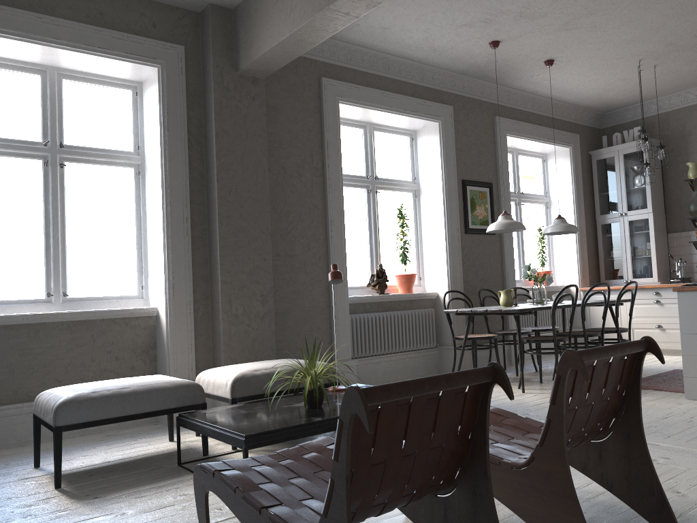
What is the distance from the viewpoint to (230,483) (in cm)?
185

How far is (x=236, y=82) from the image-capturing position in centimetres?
491

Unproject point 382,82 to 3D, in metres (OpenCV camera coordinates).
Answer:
(0.08, -1.83, 6.18)

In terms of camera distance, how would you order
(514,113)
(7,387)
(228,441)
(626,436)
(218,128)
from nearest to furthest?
(626,436)
(228,441)
(7,387)
(218,128)
(514,113)

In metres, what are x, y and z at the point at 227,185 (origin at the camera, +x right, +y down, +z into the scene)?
(-1.17, -0.60, 4.79)

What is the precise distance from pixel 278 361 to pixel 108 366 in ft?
4.42

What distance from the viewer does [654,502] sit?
2186 millimetres

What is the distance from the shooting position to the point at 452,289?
6.56m

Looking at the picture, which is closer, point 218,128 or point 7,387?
point 7,387

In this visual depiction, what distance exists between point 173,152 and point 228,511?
9.82ft

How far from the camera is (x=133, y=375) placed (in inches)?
183

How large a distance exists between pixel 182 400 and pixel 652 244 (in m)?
6.44

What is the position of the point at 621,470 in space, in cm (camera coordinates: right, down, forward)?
(94, 79, 228)

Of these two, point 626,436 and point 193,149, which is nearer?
point 626,436

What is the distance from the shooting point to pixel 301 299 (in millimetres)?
5385

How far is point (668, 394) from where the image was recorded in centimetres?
481

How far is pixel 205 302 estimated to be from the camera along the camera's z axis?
15.8 ft

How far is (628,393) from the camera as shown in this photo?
2.26 meters

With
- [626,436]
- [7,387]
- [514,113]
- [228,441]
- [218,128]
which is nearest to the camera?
[626,436]

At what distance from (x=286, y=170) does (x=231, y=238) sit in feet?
3.05

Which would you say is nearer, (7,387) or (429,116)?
(7,387)

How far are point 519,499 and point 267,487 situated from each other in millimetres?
858

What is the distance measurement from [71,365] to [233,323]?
3.85 feet
